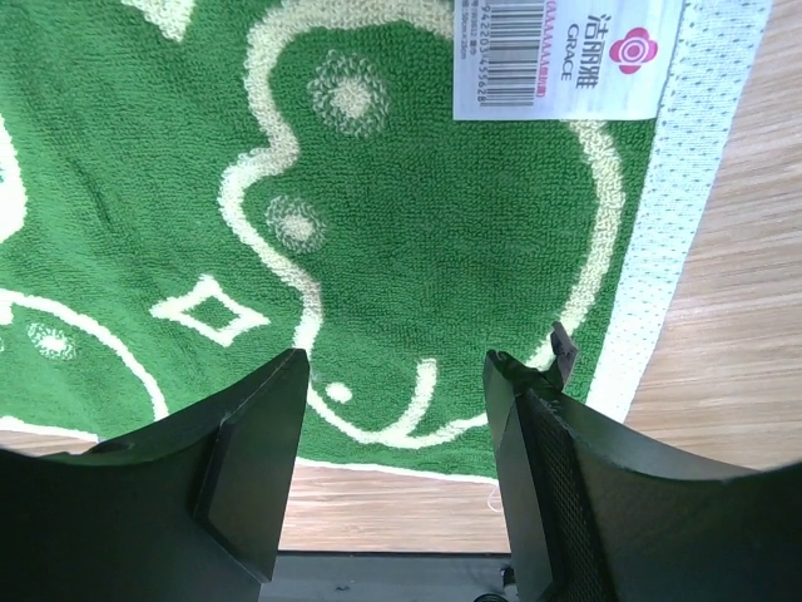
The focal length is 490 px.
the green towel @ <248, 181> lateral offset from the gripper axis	left by 4 centimetres
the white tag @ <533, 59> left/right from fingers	right by 3 centimetres
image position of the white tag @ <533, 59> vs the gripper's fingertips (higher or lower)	higher
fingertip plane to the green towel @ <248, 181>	4 centimetres
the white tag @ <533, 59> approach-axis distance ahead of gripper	3 centimetres
